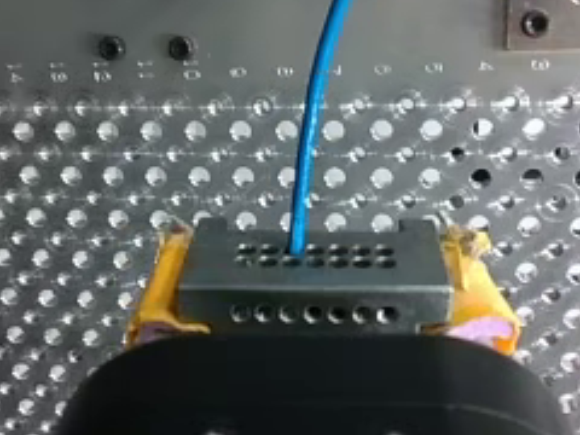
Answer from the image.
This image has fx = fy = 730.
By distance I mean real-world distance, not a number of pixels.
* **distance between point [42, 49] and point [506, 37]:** 0.194 m
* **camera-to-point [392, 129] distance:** 0.299 m
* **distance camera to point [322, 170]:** 0.310 m
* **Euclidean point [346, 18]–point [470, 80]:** 0.055 m
